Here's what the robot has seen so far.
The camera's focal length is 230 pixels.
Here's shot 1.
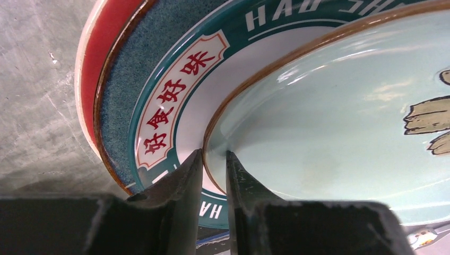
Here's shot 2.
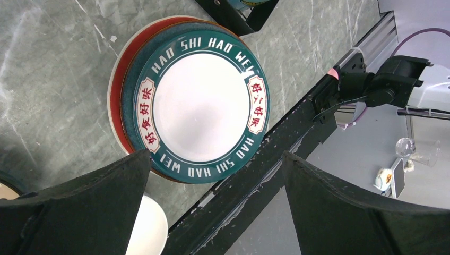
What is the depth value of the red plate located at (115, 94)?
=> The depth is 9.7 in.
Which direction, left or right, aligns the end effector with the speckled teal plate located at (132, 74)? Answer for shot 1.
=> From what I can see, left.
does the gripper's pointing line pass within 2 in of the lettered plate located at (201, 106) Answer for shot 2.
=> No.
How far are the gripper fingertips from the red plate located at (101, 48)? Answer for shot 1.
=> It's 3.4 in.
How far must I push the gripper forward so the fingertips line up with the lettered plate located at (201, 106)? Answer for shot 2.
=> Close to 5.6 in.
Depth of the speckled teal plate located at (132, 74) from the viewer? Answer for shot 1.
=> I'd say 4.0 in.
